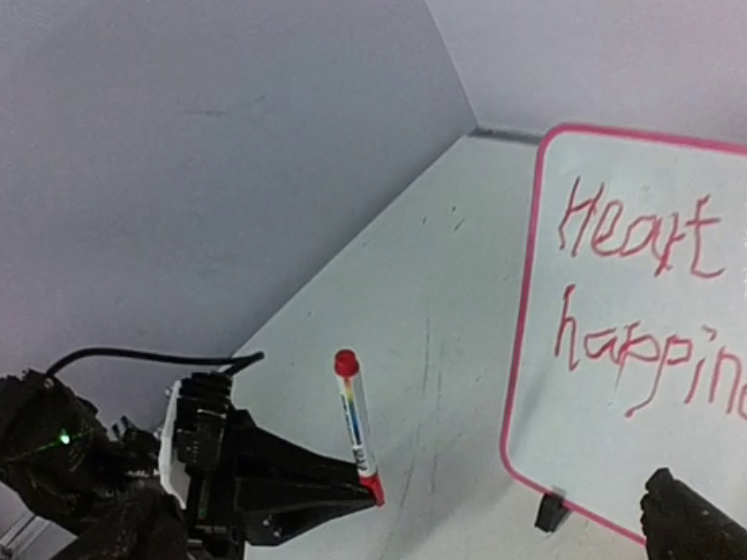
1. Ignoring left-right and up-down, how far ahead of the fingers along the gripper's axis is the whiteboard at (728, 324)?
6.8 inches
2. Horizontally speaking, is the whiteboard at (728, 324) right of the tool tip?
yes
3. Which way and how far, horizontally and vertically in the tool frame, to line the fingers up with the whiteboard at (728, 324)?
7.2 inches to the right, 3.2 inches down
